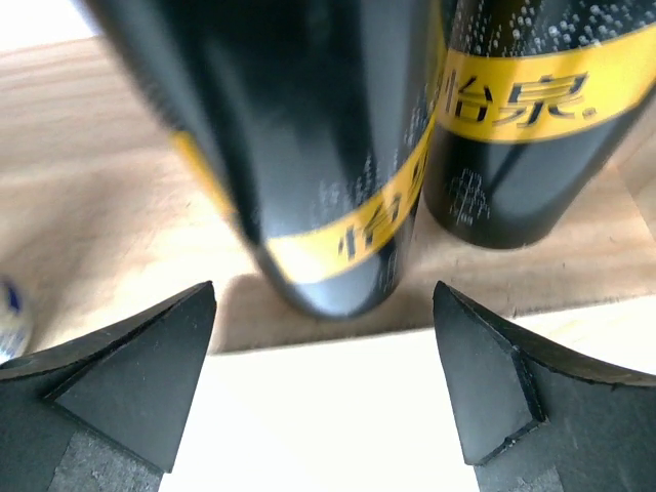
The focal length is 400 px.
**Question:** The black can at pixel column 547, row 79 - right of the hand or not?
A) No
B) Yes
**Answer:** B) Yes

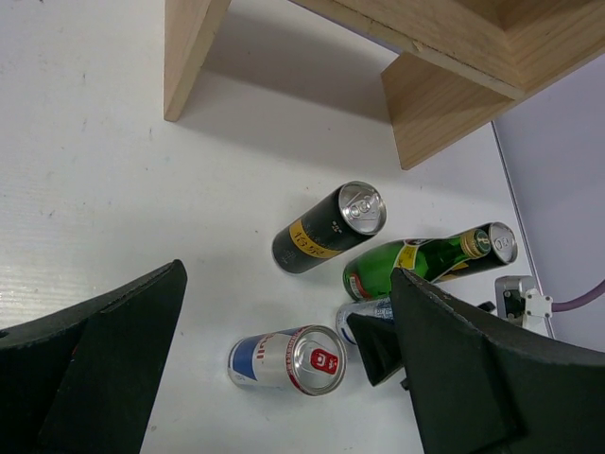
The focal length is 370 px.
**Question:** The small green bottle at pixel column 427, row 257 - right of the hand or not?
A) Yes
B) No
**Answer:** A) Yes

